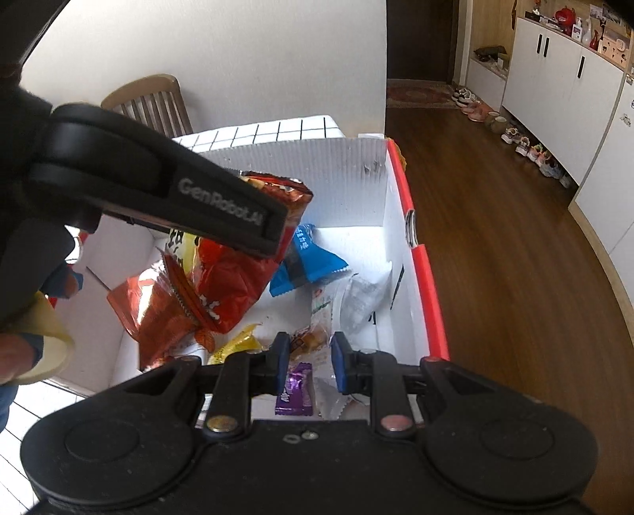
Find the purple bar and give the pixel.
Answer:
(295, 390)

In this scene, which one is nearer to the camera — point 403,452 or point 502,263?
point 403,452

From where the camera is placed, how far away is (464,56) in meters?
1.821

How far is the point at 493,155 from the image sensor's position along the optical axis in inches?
60.22

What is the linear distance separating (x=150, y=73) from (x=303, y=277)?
45.09 inches

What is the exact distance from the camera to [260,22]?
2.418 ft

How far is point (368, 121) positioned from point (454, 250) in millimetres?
652

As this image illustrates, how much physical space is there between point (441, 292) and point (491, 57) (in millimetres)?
2173

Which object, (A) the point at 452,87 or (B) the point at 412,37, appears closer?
(B) the point at 412,37

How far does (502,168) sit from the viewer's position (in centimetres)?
144.9

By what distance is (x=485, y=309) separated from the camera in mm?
976

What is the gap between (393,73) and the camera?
213.0 cm

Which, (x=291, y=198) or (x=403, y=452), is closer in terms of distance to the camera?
(x=403, y=452)

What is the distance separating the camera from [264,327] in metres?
0.246

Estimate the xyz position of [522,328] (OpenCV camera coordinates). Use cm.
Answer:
(81.1, 22.4, 90.5)

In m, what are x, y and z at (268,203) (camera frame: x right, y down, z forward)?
(-0.014, -0.022, 0.093)

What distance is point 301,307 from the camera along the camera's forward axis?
25.3 centimetres

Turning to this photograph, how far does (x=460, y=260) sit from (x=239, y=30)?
1.231 meters
